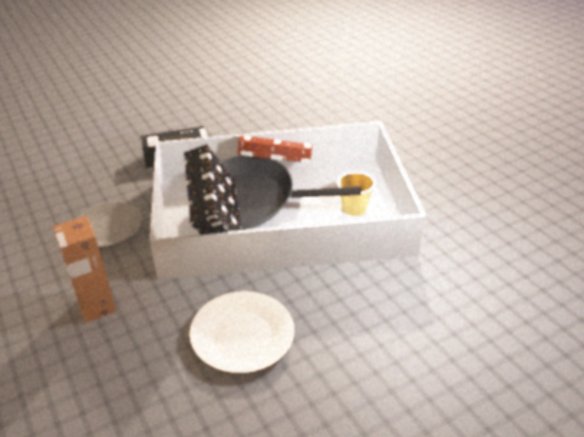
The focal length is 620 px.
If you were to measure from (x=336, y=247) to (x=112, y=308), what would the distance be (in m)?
0.512

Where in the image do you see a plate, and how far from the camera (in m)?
(241, 331), 1.276 m

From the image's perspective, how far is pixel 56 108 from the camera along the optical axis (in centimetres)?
202.7

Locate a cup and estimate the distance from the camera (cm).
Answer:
[359, 201], 152.3 cm

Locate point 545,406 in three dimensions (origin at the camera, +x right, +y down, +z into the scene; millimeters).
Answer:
(447, 333, 1155)

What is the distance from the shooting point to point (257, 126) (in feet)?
6.263

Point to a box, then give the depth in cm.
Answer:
(274, 149), 159.6 cm

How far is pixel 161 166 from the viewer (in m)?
1.642

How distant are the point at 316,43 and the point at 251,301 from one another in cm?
134.9

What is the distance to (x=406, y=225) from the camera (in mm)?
1392

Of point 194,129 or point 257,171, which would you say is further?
point 194,129

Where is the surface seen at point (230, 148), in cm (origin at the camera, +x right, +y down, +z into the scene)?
(-16.9, -19.1, 166.6)

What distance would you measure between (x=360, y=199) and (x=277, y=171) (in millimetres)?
232

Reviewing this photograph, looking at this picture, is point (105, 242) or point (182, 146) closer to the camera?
point (105, 242)

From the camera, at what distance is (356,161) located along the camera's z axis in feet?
5.744

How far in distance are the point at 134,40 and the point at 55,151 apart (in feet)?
2.640

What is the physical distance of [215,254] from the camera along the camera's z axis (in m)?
1.372

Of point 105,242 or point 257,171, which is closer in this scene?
point 105,242

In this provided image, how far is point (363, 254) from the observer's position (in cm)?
143.1

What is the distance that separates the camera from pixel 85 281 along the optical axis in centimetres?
123.2
